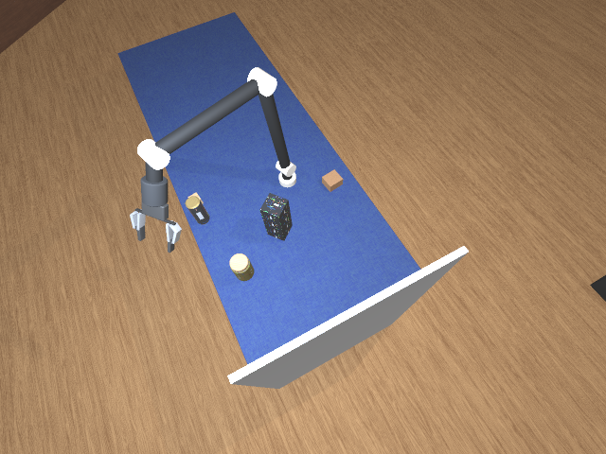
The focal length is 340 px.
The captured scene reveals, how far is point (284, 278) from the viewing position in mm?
1214

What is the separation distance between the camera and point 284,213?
3.765ft

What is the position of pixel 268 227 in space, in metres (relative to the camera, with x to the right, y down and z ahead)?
(-0.125, 0.002, 1.226)

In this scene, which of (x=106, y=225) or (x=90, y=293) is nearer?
(x=90, y=293)

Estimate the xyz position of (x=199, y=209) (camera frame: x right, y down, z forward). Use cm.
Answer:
(-37.8, -6.4, 123.1)

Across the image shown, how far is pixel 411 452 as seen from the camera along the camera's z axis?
1625 millimetres

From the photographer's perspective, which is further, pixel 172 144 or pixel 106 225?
pixel 106 225

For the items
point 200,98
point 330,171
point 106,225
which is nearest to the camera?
point 330,171

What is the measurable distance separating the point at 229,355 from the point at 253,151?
3.666 ft

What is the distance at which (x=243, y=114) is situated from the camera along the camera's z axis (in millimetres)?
1572

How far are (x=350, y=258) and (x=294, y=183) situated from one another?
0.388 meters

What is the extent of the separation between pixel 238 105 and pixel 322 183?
0.566m

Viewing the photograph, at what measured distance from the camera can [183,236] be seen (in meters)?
2.188

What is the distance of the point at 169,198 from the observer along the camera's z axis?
2324 millimetres

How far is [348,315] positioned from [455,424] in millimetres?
1279

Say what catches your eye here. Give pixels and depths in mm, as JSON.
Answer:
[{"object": "jar", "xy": [241, 267], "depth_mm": 1120}, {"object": "box", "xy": [331, 181], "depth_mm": 1341}, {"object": "can", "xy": [197, 210], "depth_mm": 1227}]

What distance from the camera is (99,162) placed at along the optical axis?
2489 millimetres

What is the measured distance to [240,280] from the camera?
1.209m
